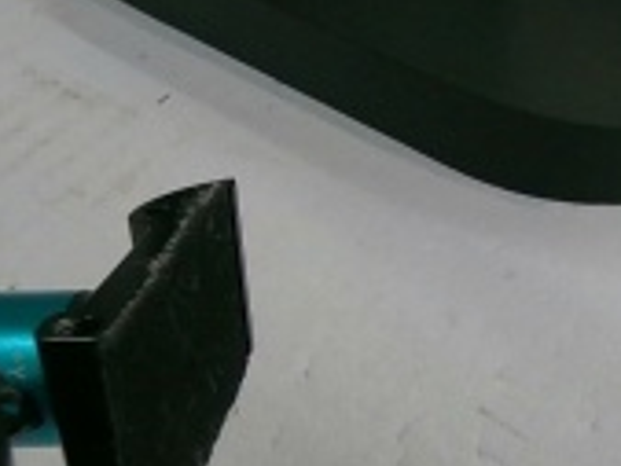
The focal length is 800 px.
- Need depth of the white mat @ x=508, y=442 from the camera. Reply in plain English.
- The white mat @ x=508, y=442 sits about 175 mm away.
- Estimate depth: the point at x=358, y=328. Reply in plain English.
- About 201 mm from the camera.
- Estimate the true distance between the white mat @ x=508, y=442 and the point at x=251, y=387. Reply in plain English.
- Looks like 62 mm.
